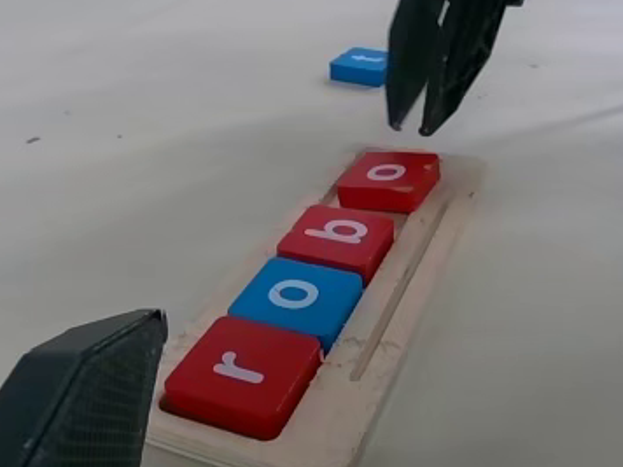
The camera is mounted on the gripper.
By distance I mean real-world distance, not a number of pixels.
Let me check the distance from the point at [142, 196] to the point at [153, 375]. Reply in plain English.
Between the point at [142, 196] and the point at [153, 375], the distance is 191 millimetres.
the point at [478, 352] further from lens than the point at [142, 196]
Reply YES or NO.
NO
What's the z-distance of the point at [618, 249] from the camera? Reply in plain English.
Looking through the camera, the point at [618, 249] is about 236 millimetres away.
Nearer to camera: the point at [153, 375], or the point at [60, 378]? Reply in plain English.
Weighing the point at [153, 375] against the point at [60, 378] for camera distance, the nearer is the point at [60, 378].
